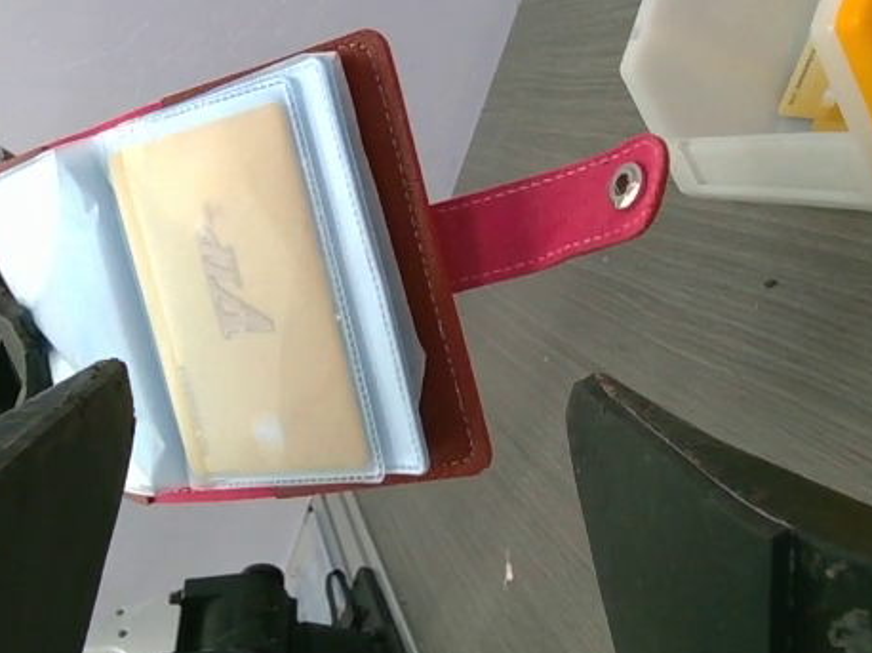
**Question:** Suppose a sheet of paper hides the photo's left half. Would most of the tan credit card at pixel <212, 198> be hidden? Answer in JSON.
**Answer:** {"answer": "yes"}

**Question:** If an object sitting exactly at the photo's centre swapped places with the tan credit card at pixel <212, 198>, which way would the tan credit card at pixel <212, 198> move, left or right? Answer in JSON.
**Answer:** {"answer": "right"}

